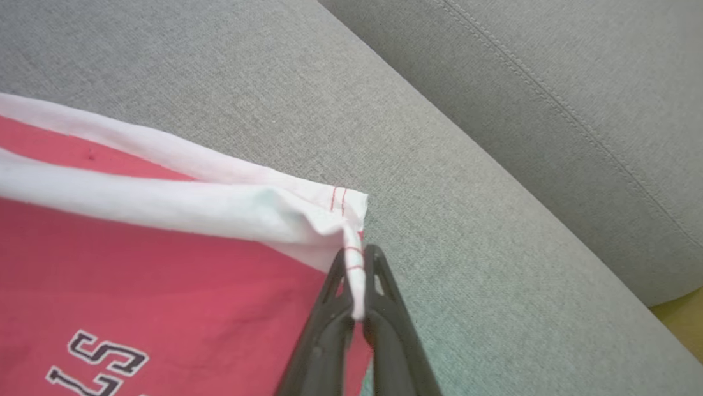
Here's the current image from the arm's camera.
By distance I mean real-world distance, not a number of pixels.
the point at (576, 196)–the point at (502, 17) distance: 194 mm
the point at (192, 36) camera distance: 186 mm
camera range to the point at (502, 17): 320 mm
